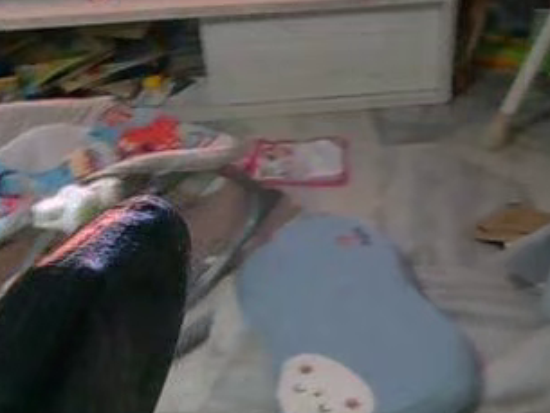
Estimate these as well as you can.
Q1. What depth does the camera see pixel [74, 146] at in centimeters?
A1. 134.7

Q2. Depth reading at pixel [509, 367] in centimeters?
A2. 106.2

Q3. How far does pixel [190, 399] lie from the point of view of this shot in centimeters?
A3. 108.0

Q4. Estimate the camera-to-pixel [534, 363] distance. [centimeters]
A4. 106.3

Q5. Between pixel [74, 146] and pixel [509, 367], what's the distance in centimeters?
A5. 82.8

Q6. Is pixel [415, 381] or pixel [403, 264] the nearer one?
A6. pixel [415, 381]

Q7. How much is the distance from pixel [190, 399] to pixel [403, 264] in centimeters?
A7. 38.5

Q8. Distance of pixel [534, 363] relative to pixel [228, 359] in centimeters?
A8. 46.0

